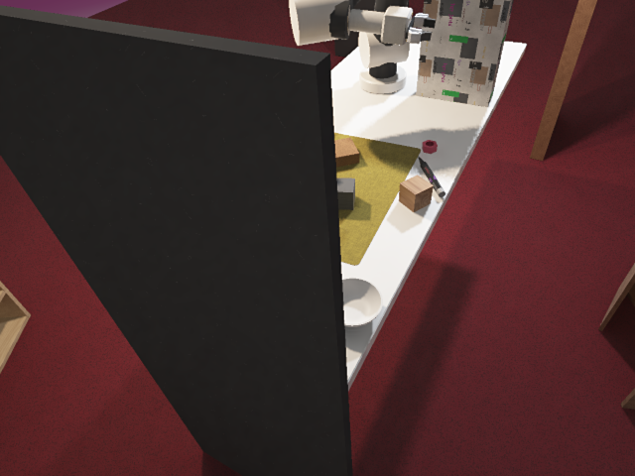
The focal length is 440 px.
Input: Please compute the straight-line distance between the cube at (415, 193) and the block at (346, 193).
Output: 137 millimeters
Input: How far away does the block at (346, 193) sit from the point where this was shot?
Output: 899 millimeters
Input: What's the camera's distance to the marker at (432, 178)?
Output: 962 millimeters
